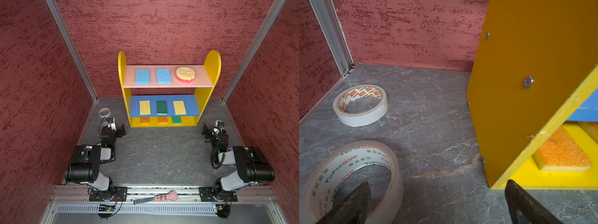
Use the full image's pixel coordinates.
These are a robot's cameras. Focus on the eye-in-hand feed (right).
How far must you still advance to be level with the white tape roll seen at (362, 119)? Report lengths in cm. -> 14.8 cm.
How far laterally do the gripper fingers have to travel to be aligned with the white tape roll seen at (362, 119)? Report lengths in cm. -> Left by 12.9 cm.
